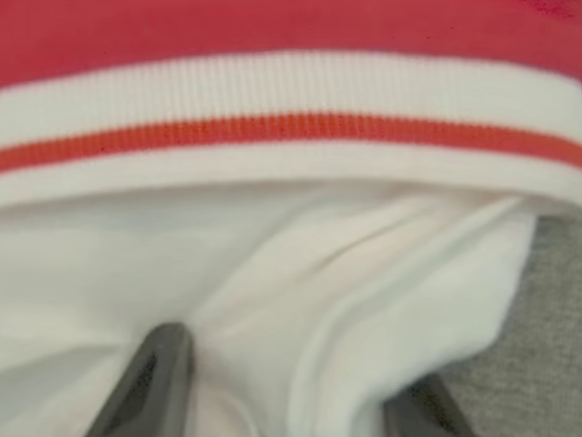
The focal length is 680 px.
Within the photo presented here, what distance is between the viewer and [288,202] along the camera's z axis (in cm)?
10.2

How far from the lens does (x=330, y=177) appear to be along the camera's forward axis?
96 millimetres

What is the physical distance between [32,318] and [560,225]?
0.264 ft

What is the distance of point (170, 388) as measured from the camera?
0.086m

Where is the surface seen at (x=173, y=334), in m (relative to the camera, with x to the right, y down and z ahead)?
(-0.017, 0.017, 0.096)

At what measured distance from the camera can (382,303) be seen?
9.6 centimetres

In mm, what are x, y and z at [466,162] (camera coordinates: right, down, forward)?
(24, -7, 94)

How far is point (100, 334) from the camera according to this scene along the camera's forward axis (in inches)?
3.97

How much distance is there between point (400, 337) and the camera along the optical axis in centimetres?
9.3

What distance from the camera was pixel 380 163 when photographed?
9.5 centimetres

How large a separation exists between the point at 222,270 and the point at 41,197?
0.029 m

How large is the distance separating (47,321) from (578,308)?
0.258 feet

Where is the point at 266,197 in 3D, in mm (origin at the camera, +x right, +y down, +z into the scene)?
(-4, -3, 102)

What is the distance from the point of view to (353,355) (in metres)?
0.093

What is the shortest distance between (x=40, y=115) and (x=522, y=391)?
81mm

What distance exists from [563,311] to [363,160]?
35 mm

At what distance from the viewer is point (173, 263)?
0.334 ft
